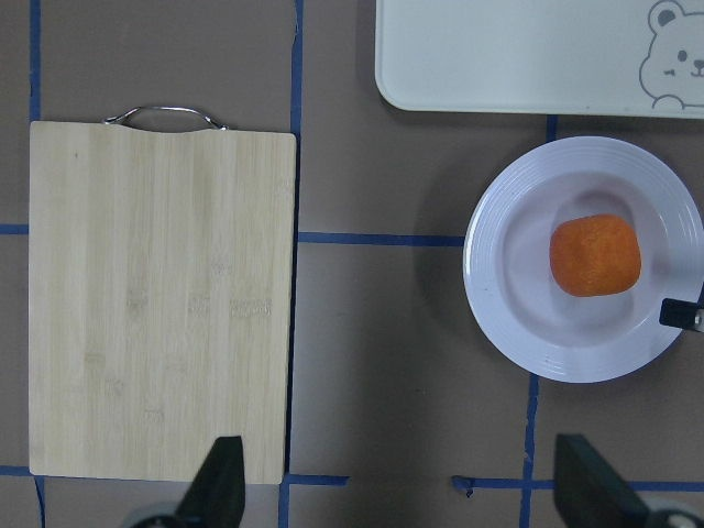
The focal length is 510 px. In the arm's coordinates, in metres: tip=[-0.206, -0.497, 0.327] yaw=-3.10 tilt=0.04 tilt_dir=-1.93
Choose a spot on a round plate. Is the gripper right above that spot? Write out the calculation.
Round plate: at (565, 338)
Where the gripper would land: (363, 301)
Gap right in the picture ≈ 0.190 m
Gap up in the picture ≈ -0.034 m
Picture right, in the arm's axes = (cos(yaw), sin(yaw)) = (cos(-3.10), sin(-3.10)) = (-0.999, -0.042)
Picture up, in the arm's axes = (-sin(yaw), cos(yaw)) = (0.042, -0.999)
Move = gap right * picture right + gap up * picture up = 0.190 * (-0.999, -0.042) + (-0.034) * (0.042, -0.999) = (-0.191, 0.026) m
Goal = tip + move = (-0.206, -0.497) + (-0.191, 0.026) = (-0.397, -0.471) m
Length of the move = sqrt((-0.191)^2 + 0.026^2) = 0.193 m
Lined up (within 0.02 m)? 0.193 >= 0.02, so no
